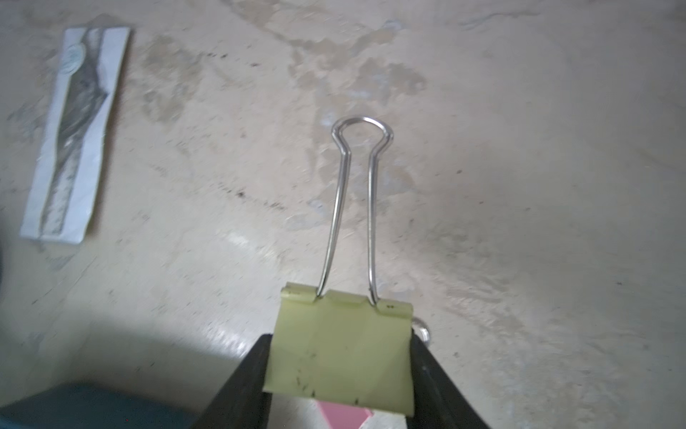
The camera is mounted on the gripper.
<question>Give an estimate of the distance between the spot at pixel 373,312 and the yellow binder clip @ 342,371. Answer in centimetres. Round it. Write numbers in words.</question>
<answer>two centimetres</answer>
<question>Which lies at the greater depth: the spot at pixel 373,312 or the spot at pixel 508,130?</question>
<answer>the spot at pixel 508,130</answer>
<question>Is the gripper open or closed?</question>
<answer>Partly open, around the binder clip.</answer>
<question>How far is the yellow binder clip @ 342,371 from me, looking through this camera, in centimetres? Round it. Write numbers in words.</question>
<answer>eight centimetres</answer>
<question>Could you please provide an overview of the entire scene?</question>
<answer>A yellow binder clip with a metal wire handle is at the lower centre, in front of dark gripper fingers, with a small pink object partly visible beneath it. A narrow white packet with a clear or greyish front lies at the upper left, and part of a dark teal object appears at the lower left. The background is a pale surface with stains and worn patches.</answer>
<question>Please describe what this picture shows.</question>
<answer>The picture shows a pale yellow binder clip with silver wire handles in front of dark gripper fingers, above a worn, light-coloured surface.</answer>
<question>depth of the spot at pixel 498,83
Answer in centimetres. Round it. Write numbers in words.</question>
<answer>twenty centimetres</answer>
